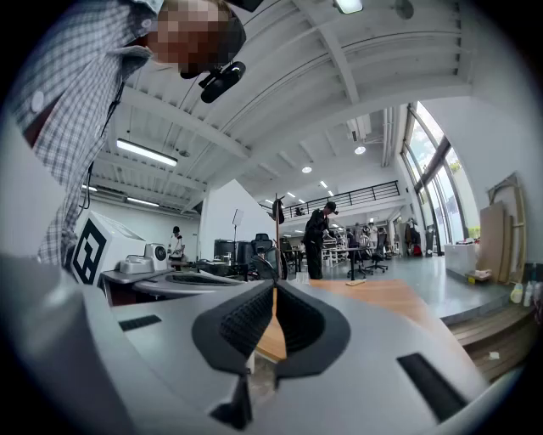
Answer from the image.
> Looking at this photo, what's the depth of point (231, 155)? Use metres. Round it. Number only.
2.3
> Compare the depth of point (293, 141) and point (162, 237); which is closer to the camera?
point (293, 141)
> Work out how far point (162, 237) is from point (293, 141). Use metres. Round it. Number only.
5.1
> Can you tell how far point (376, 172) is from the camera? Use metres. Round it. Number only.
4.8
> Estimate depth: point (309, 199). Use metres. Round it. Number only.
6.6
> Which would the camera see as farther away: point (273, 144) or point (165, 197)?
point (165, 197)
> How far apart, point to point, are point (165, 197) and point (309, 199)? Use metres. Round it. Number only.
6.4
